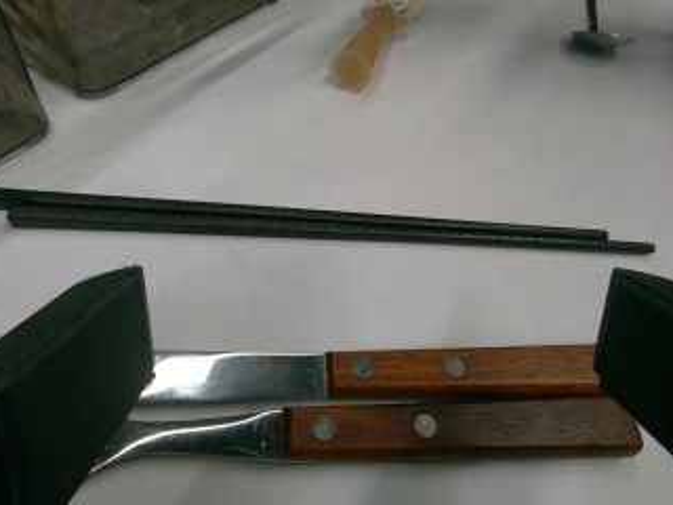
Need depth of the knife at column 461, row 369 from the camera. Measure in millimetres. Answer in a sentence.
The knife at column 461, row 369 has a depth from the camera of 130 mm.
For this image, determine the depth of the fork at column 453, row 426. Measure in millimetres. Answer in a sentence.
The fork at column 453, row 426 lies at roughly 119 mm from the camera.
Need the farther of the spot at pixel column 247, row 373 and the spot at pixel column 455, row 85 from the camera. Answer in a sentence.
Checking the spot at pixel column 247, row 373 against the spot at pixel column 455, row 85, the farther from the camera turns out to be the spot at pixel column 455, row 85.
How far into the scene is the spot at pixel column 545, row 375, counting from the camera? Measure in millimetres. Answer in a sentence.
The camera is separated from the spot at pixel column 545, row 375 by 131 mm.
In this picture, how far from the camera is the spot at pixel column 457, row 398? Measure in millimetres. Answer in a sentence.
The z-distance from the camera to the spot at pixel column 457, row 398 is 127 mm.
